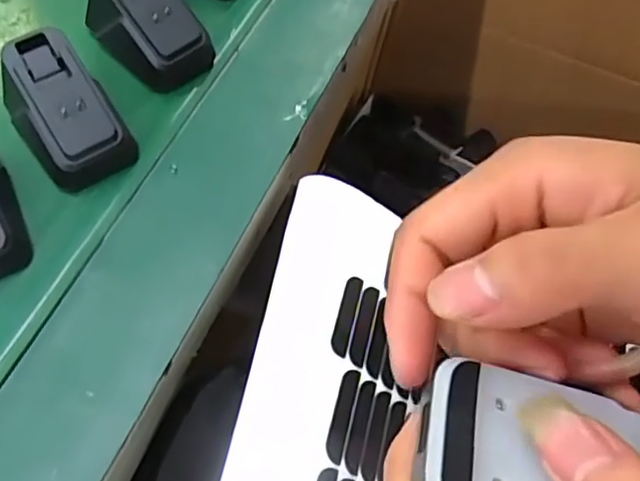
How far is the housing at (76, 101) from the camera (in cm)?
27.9
